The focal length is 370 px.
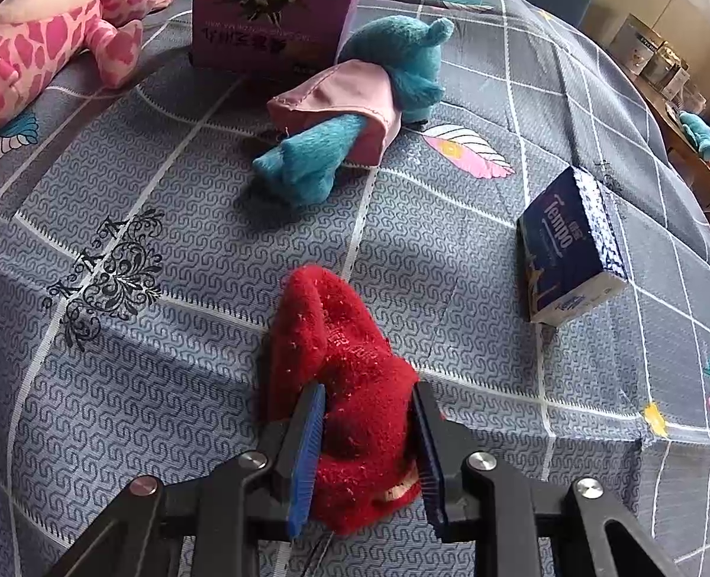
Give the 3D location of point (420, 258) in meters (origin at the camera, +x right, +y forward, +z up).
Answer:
(0.030, 0.166, 0.014)

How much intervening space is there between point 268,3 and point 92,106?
0.416 feet

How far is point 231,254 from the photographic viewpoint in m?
0.146

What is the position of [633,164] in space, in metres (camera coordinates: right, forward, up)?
(0.299, 0.290, 0.136)

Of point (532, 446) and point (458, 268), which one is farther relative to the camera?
point (458, 268)

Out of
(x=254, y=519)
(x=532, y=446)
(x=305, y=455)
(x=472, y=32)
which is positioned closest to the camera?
(x=254, y=519)

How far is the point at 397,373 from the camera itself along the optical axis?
0.113m

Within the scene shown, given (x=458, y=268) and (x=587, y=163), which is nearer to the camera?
(x=458, y=268)

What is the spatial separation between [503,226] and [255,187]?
0.458 ft

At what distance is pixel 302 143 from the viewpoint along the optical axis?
14.0cm

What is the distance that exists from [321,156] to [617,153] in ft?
1.096

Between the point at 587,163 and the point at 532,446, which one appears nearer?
the point at 532,446

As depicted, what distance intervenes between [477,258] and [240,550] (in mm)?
164

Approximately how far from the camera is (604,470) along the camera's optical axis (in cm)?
13.4

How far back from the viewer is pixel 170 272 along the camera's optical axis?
0.444 ft

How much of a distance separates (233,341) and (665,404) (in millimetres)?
263

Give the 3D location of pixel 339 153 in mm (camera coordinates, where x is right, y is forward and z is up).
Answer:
(-7, 149, 58)

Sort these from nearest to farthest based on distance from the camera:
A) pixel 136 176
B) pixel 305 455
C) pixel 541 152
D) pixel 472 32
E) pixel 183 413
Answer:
pixel 305 455 < pixel 183 413 < pixel 136 176 < pixel 541 152 < pixel 472 32

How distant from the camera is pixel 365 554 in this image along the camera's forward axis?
101 mm

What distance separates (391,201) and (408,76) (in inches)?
2.81

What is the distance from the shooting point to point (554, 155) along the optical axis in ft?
0.844

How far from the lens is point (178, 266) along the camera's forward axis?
138 millimetres

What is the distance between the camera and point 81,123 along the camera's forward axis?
0.517ft
